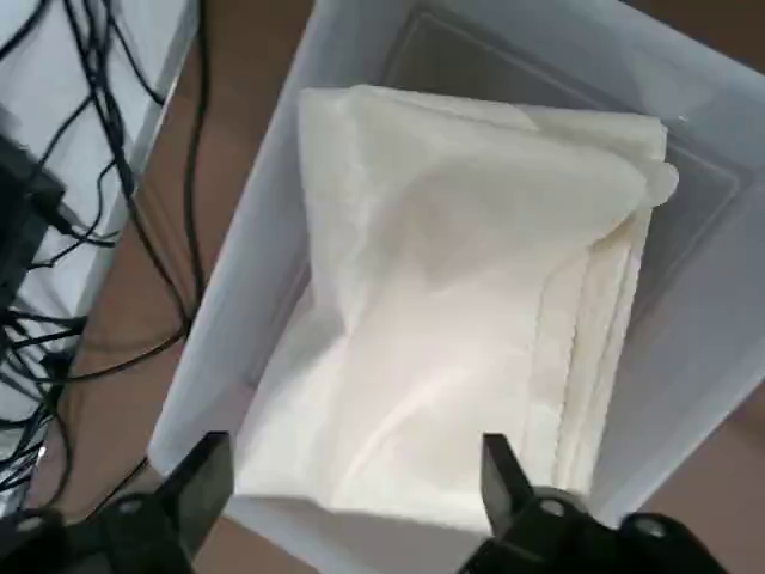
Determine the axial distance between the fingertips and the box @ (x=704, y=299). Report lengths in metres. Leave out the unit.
0.099
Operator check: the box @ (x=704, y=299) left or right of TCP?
right
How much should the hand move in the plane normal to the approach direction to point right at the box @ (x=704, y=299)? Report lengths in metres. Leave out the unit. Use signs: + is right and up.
0.179, 0.036
